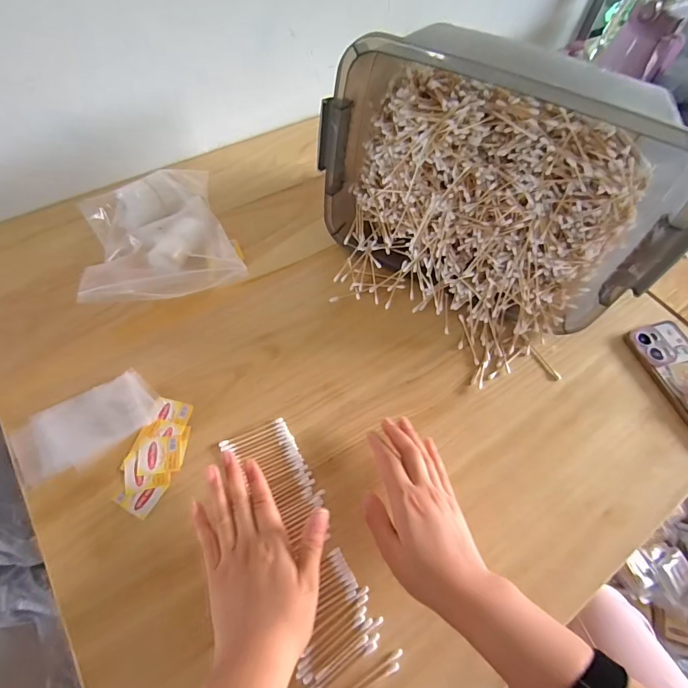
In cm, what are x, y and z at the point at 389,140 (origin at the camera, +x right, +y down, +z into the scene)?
(5.4, -24.2, 48.5)

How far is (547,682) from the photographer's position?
26.2 cm

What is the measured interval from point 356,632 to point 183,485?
21.6 cm

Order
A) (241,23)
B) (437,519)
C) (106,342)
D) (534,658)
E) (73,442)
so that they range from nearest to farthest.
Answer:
(534,658) → (437,519) → (73,442) → (106,342) → (241,23)

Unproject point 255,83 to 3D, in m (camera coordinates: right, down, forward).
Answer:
(-0.139, -0.412, 0.647)

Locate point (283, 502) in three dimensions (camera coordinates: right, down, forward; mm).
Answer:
(-61, 159, 407)

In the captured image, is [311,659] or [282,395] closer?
[311,659]

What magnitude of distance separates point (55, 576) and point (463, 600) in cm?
35.5

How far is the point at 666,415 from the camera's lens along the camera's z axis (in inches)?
19.11

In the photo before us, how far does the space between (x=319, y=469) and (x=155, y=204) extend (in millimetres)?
416

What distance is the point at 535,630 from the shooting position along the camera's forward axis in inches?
11.09

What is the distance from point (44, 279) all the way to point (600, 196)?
2.287 feet

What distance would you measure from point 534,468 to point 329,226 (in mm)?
391

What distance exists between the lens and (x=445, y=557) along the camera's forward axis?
321 millimetres

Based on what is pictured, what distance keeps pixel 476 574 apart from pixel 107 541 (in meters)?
0.334

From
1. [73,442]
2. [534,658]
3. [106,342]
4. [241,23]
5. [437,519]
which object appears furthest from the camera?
[241,23]

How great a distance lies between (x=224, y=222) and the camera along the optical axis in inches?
23.28

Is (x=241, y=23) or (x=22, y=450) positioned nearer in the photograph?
(x=22, y=450)

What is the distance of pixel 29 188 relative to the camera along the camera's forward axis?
22.56 inches

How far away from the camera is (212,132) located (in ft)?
2.137

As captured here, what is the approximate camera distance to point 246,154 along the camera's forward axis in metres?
0.672

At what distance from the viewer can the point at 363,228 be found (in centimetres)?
57.1
